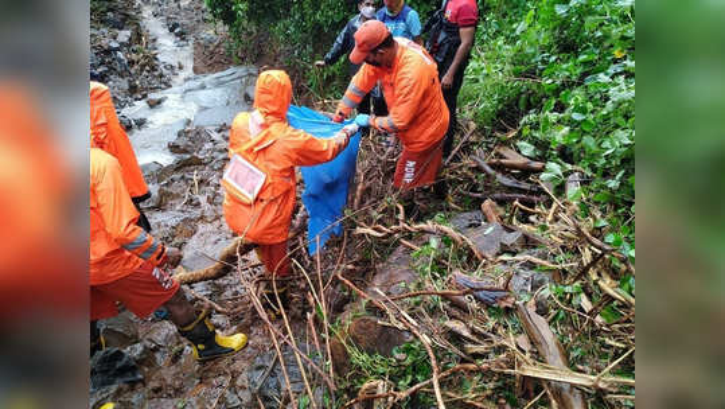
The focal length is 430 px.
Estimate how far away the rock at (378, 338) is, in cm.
244.5
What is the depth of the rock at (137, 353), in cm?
330.5
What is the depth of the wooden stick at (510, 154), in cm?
377.6
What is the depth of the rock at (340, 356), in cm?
257.4
